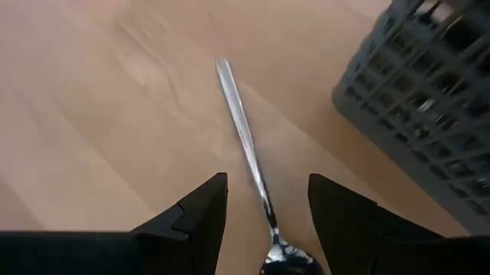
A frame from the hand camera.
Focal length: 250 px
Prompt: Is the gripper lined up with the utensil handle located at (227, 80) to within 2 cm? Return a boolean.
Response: false

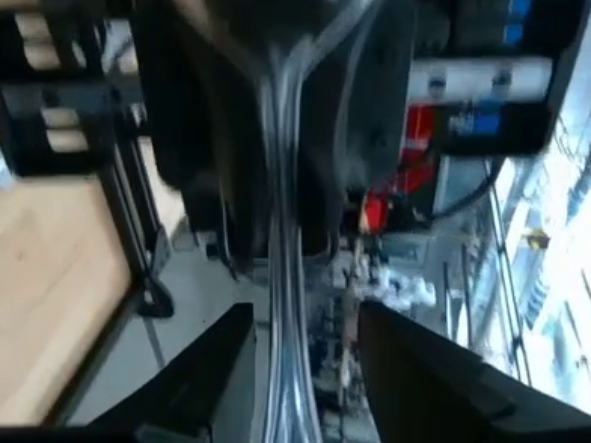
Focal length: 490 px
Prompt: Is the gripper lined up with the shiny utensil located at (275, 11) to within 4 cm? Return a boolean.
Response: false

